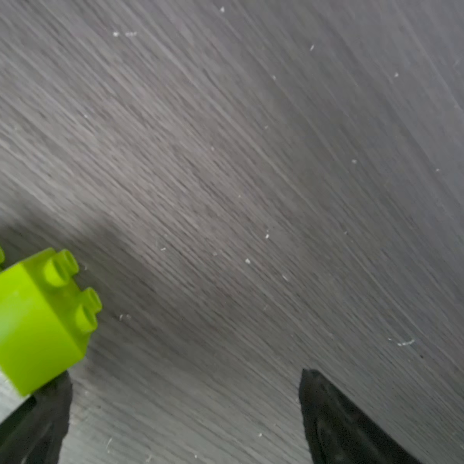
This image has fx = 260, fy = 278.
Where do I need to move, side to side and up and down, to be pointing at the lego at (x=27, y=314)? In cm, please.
4.8 cm left and 3.7 cm up
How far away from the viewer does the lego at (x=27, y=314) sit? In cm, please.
7.2 cm
